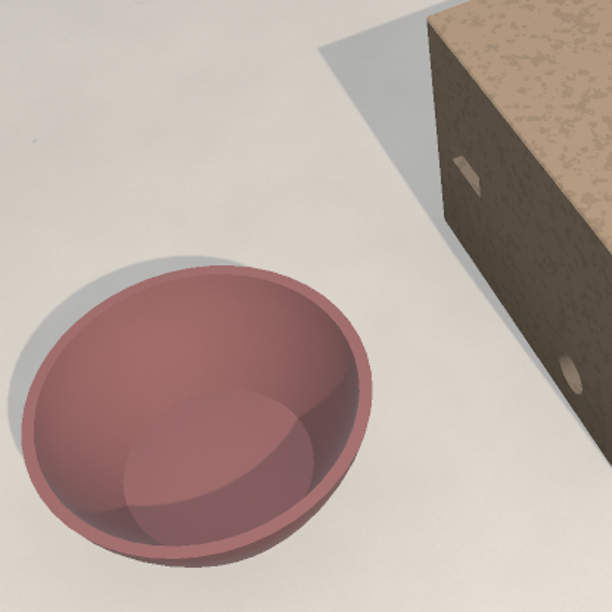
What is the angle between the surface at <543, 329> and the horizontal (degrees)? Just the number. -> 90
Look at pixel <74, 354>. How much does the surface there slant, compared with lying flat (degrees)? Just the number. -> 72
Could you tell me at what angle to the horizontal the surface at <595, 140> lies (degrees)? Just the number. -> 0
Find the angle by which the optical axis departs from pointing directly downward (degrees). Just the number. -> 41
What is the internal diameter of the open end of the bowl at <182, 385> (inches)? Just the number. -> 3
